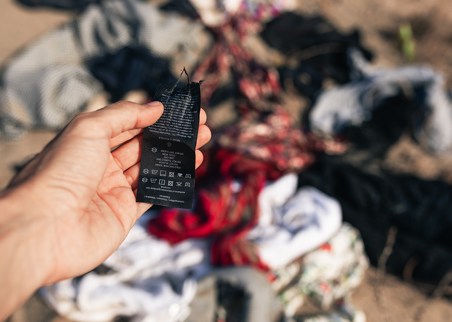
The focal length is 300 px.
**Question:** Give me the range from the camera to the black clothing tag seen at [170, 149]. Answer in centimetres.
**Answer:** Approximately 19.2 centimetres

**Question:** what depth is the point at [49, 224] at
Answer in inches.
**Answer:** Approximately 6.2 inches

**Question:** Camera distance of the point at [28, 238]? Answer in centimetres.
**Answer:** Approximately 15.0 centimetres

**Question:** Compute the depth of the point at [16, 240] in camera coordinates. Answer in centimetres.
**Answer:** Approximately 14.6 centimetres

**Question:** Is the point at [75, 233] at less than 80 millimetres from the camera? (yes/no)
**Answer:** No

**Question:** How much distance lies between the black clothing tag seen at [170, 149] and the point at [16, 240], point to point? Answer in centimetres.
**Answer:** Approximately 9.2 centimetres

